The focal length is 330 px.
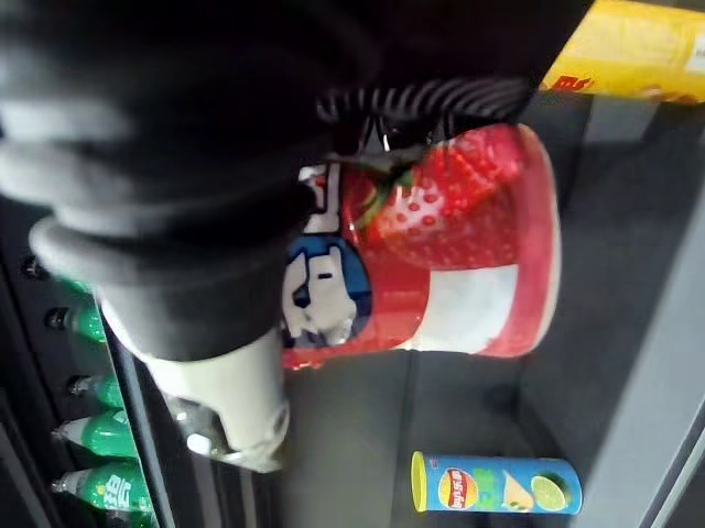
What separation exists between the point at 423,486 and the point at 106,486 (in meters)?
0.451

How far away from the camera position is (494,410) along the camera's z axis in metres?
0.526

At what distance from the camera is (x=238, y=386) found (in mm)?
71

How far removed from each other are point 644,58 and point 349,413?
21.30 inches

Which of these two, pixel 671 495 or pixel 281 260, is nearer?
pixel 281 260

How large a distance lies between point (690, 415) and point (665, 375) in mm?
31

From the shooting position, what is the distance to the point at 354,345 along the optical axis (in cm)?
8.9

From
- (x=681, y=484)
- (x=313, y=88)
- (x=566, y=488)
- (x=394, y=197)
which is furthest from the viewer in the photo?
(x=566, y=488)

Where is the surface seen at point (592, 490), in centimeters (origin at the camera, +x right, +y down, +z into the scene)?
(24.8, 21.3, 32.7)

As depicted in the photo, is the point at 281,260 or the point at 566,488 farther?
the point at 566,488

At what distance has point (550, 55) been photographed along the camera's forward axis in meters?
0.066

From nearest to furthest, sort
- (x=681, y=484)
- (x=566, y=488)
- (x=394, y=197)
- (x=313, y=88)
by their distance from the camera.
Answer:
(x=313, y=88) < (x=394, y=197) < (x=681, y=484) < (x=566, y=488)

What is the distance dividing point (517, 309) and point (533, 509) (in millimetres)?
392

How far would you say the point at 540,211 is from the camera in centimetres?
7.7

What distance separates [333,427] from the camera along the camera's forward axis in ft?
1.882

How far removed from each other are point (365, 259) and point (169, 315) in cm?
4.6

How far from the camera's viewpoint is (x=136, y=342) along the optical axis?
64mm

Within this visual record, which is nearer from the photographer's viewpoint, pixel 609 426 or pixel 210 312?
pixel 210 312

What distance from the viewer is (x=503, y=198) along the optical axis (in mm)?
77

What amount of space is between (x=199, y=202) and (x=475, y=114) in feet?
0.232

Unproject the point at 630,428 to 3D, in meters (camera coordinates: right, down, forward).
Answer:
(0.249, 0.131, 0.284)

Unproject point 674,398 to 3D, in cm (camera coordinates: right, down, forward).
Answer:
(25.0, 9.2, 24.5)

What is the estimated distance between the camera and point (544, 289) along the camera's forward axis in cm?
8.1
